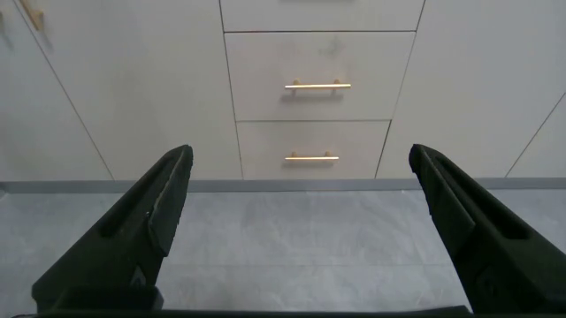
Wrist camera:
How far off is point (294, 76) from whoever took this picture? That's 68.4 cm.
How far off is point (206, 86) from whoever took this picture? That's 70.3 cm.
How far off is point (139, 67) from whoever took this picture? That's 66.9 cm.
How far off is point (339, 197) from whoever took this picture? That's 100.4 cm.
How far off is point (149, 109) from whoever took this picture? That's 74.6 cm.
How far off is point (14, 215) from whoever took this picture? That's 94.6 cm.
